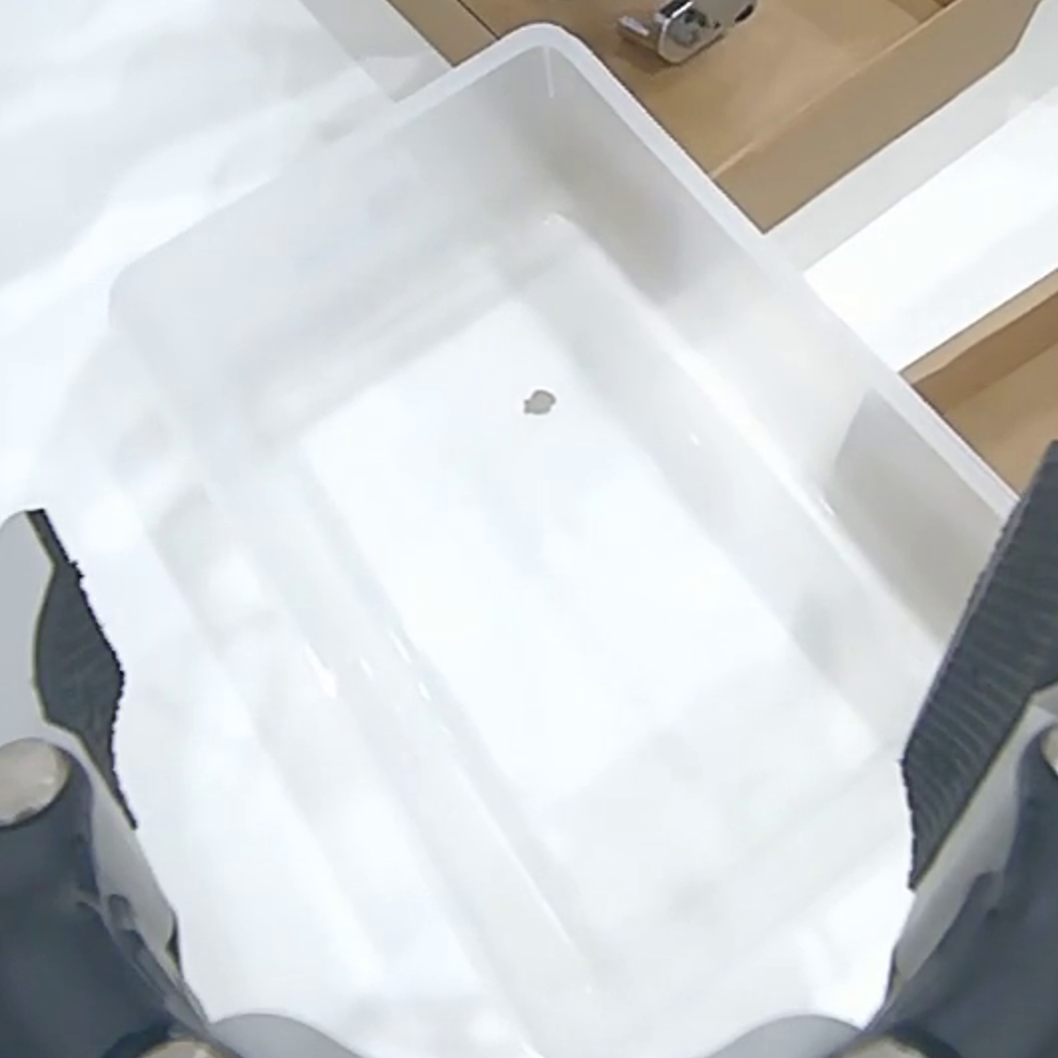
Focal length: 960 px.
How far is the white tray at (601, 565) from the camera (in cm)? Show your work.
Actual size ≈ 25.6 cm
Edges: (303, 810), (829, 309)
Apparent size = sqrt((829 - 303)^2 + (810 - 309)^2) = 726 px
Distance = focal length * actual size / apparent size = 960 * 25.6 / 726 = 33.9 cm
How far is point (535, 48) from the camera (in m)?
0.357
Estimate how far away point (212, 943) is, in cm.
33.0
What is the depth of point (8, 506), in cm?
39.8
